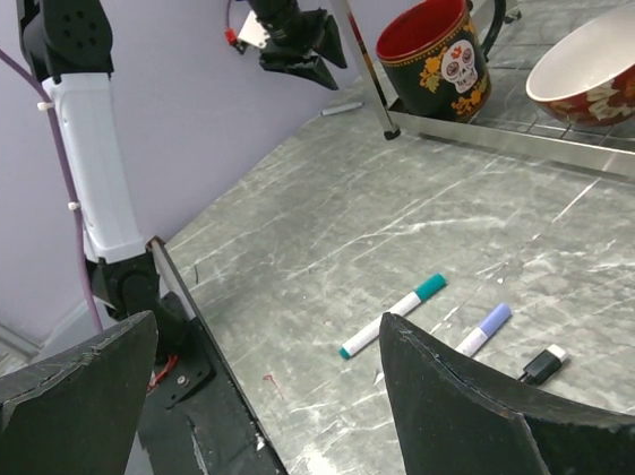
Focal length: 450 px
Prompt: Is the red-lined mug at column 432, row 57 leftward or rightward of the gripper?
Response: right

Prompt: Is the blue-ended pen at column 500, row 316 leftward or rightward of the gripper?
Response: right

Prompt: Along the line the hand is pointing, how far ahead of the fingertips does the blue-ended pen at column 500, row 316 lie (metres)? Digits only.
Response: 0.125

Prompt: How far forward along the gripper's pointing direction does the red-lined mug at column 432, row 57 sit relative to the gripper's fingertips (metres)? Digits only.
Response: 0.399

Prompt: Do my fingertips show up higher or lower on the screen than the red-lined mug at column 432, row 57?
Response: lower

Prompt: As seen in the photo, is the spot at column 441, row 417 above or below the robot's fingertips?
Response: below

